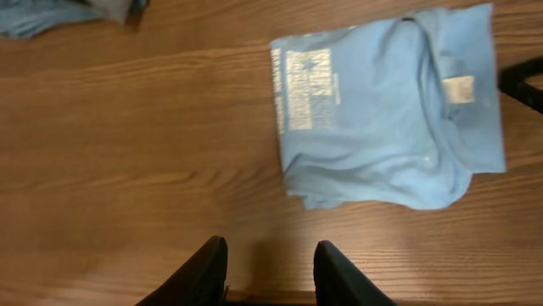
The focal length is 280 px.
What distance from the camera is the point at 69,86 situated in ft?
1.316

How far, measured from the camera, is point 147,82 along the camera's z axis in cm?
38.0

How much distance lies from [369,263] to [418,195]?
0.119m

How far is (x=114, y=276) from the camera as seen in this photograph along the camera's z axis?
44.5 centimetres

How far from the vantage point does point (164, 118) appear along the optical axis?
384 mm

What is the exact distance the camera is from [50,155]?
16.81 inches

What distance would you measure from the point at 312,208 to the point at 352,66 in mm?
185

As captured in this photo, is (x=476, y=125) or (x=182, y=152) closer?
(x=476, y=125)

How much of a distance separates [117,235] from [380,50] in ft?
1.497

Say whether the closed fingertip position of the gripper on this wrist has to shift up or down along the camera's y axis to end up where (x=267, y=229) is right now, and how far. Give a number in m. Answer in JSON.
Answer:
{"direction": "down", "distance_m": 0.073}

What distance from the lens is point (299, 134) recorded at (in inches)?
12.52

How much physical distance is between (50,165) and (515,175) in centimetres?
64.7

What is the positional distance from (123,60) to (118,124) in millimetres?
90

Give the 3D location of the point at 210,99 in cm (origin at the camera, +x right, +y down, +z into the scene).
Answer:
(-8.3, -7.2, 36.9)

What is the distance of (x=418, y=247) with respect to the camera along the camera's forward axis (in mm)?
356

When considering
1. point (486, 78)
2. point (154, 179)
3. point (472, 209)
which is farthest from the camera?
point (154, 179)

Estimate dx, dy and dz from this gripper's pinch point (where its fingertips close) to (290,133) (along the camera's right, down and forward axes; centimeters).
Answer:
(2.1, -5.7, 22.5)

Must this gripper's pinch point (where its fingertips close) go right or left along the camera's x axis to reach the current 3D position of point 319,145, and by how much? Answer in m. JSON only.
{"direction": "right", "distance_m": 0.055}

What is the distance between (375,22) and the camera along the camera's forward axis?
308 millimetres

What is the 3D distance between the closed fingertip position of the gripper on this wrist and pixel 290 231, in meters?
0.296

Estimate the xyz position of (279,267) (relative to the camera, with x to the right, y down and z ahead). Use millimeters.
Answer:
(9, 162, 393)

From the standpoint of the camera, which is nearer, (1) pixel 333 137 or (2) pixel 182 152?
(1) pixel 333 137

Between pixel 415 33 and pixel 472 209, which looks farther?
pixel 472 209

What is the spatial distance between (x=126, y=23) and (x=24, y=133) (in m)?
0.248

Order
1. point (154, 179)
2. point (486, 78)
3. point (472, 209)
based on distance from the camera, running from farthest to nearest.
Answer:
point (154, 179), point (472, 209), point (486, 78)

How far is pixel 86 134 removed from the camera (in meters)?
0.410

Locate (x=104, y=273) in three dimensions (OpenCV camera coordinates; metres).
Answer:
(-0.276, 0.196, 0.447)
